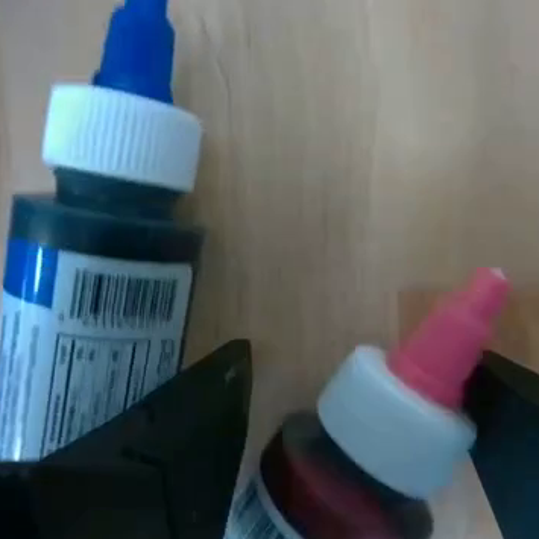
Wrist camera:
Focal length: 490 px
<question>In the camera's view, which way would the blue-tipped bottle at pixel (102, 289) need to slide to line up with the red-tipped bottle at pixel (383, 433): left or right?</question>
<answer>right</answer>
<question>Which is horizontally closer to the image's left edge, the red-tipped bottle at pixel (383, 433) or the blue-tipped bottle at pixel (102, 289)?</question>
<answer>the blue-tipped bottle</answer>
